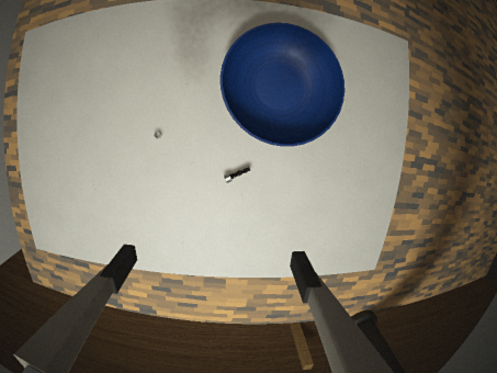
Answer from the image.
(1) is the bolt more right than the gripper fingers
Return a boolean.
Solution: True
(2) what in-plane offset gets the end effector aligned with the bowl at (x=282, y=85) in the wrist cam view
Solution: Shift 7.8 cm right and 12.5 cm up.
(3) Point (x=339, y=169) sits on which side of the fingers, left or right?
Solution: Confirmed: right.
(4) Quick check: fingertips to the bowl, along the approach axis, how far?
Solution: I'd say 19.6 cm.
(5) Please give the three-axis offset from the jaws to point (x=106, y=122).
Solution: 16.9 cm left, 8.2 cm up and 19.3 cm forward to get there.
